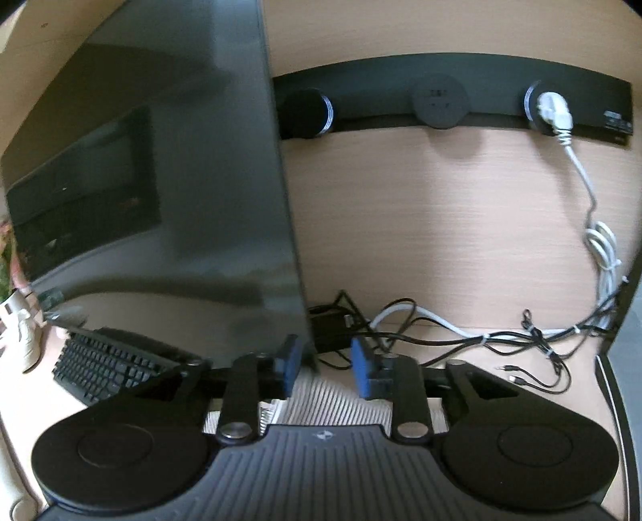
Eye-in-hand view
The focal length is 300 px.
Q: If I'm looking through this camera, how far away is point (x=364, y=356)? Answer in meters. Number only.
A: 0.107
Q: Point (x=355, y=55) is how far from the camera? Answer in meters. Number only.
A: 0.263
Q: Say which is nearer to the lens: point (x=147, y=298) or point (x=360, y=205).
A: point (x=147, y=298)
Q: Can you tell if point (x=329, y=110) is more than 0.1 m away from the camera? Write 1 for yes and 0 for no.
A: 1
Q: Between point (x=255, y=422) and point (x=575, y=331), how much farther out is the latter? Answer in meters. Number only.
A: 0.238
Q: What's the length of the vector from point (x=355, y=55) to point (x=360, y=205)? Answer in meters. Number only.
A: 0.181
